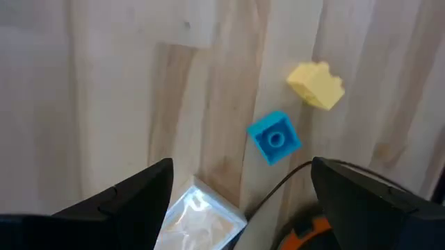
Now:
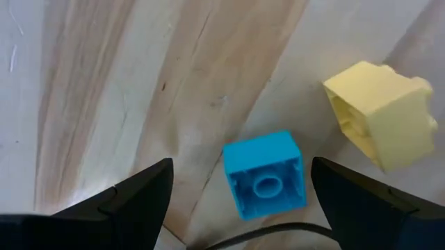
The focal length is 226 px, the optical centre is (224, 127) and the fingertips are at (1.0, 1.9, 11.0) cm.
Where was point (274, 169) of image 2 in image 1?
[276, 127]
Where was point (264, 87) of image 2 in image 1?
[256, 94]
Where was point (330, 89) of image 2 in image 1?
[291, 82]
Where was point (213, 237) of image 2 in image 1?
[258, 198]
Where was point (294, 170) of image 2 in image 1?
[286, 125]
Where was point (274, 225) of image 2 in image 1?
[294, 169]
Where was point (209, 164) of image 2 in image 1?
[242, 143]
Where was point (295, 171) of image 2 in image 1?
[287, 125]
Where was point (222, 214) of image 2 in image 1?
[259, 176]
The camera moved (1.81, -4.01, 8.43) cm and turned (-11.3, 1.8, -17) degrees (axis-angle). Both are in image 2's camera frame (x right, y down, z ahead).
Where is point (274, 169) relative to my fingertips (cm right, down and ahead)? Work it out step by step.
Same point in image 1: (276, 127)
Lens distortion: small
Without the rotation = (276, 127) rotated by (11.3, -1.8, 17) degrees = (274, 97)
Disparity in y = 97 - 169 = -72 px
Pixels from centre = 97 - 127 = -30 px
Depth = (focal length · move down - pixels from centre · move ahead) / disparity = (226 · (-4.01) - (-30) · 8.43) / (-72) = (-906.26 - (-252.9)) / (-72) = -653.36 / (-72) = 9.1 cm
Right of the camera = (x - centre x) · depth / focal length = (274 - 224) · 9.1 / 226 = 2.0 cm
Down from the camera = (y - centre y) · depth / focal length = (169 - 127) · 9.1 / 226 = 1.7 cm
From the fingertips = (right, down, depth) - fingertips = (2.0, 1.7, 9.1) - (1.0, 1.9, 11.0) = (1.0, -0.2, -1.9) cm
Between the fingers? yes
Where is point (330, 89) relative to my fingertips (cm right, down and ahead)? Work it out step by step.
Same point in image 1: (291, 82)
Lens distortion: small
Without the rotation = (291, 82) rotated by (11.3, -1.8, 17) degrees = (304, 57)
Disparity in y = 57 - 89 = -32 px
Pixels from centre = 57 - 127 = -70 px
Depth = (focal length · move down - pixels from centre · move ahead) / disparity = (226 · (-4.01) - (-70) · 8.43) / (-32) = (-906.26 - (-590.1)) / (-32) = -316.16 / (-32) = 9.9 cm
Right of the camera = (x - centre x) · depth / focal length = (330 - 224) · 9.9 / 226 = 4.6 cm
Down from the camera = (y - centre y) · depth / focal length = (89 - 127) · 9.9 / 226 = -1.7 cm
From the fingertips = (right, down, depth) - fingertips = (4.6, -1.7, 9.9) - (1.0, 1.9, 11.0) = (3.6, -3.6, -1.1) cm
Between the fingers? no
